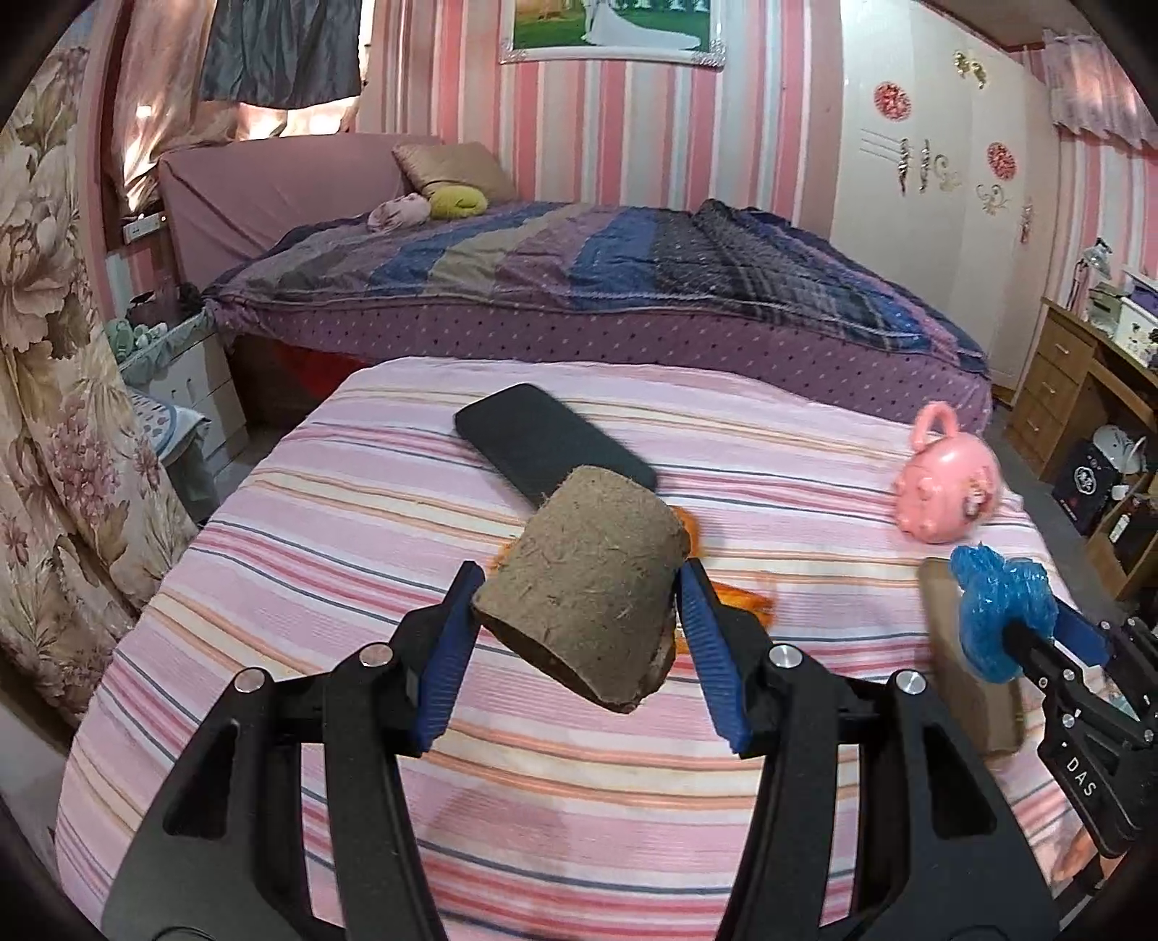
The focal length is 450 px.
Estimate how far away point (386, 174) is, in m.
1.752
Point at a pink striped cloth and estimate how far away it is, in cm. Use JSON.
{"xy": [564, 818], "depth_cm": 13.7}
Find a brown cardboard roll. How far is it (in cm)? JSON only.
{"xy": [580, 596], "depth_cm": 10.0}
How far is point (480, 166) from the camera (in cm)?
214.0
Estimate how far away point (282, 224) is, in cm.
121.3
